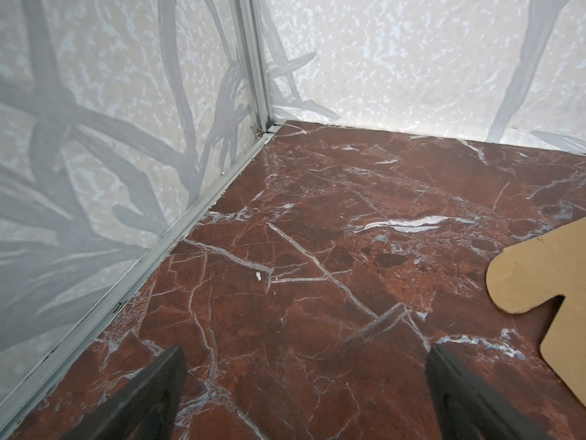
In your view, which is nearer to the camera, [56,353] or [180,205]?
[56,353]

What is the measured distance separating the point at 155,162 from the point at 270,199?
0.489ft

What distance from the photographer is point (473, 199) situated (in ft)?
0.866

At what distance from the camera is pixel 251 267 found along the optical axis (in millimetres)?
233

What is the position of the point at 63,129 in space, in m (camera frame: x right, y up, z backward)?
(-0.201, 0.075, -0.228)

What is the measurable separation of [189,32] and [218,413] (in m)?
0.382

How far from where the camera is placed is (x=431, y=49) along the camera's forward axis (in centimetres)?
33.1

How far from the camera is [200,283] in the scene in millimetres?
227

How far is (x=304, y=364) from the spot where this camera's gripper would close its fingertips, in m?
0.090

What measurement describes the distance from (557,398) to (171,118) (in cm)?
42.5

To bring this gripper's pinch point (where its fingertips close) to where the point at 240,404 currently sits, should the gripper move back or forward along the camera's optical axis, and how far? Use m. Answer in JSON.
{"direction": "forward", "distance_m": 0.067}

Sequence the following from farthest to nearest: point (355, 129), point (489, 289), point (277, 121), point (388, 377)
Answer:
point (277, 121) → point (355, 129) → point (489, 289) → point (388, 377)

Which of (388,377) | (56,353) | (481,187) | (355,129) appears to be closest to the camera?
(388,377)

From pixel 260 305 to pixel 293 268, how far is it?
4.2 centimetres

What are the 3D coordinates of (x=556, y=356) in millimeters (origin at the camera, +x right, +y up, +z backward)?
(176, -85, -156)

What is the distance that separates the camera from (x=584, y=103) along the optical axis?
30.0cm

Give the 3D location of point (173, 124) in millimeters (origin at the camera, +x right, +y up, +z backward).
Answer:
(-153, 115, -325)

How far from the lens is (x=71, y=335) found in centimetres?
25.3

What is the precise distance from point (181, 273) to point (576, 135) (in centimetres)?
52.8

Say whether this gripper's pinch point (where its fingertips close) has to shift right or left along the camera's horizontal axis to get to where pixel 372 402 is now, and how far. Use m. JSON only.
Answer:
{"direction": "right", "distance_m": 0.046}

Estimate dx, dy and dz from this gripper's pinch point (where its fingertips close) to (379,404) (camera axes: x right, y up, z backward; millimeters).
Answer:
(50, -57, -58)

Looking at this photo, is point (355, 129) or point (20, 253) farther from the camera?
point (355, 129)

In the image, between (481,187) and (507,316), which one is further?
(481,187)

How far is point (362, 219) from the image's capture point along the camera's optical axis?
0.260 metres

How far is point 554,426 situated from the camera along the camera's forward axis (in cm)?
13.5

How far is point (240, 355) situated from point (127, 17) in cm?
31.6

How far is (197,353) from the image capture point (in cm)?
18.6
